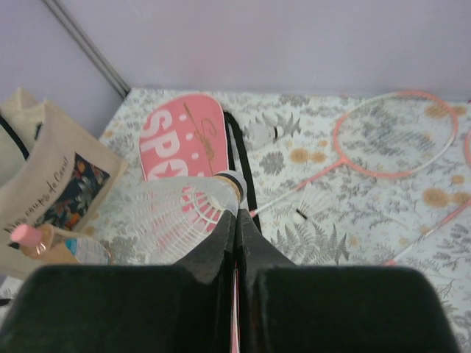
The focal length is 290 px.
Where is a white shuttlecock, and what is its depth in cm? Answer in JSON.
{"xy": [314, 201], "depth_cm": 56.5}
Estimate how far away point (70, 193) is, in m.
0.600
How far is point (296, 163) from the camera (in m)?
0.620
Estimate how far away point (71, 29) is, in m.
0.767
